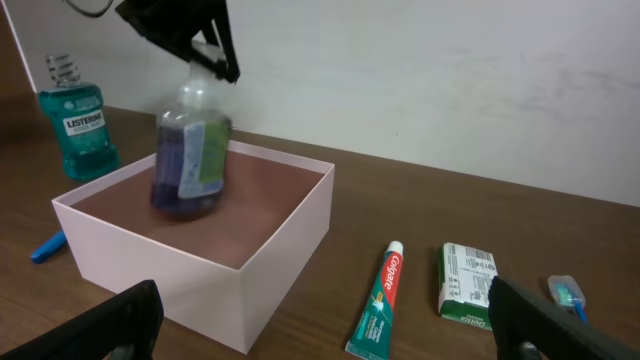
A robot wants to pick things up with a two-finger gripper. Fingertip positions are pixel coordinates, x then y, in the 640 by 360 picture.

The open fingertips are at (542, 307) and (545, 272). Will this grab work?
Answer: No

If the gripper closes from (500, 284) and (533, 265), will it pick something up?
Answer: No

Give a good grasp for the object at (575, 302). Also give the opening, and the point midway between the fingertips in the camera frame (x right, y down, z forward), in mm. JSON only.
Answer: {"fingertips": [[538, 291], [588, 304]], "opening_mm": 44, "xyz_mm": [252, 122, 330]}

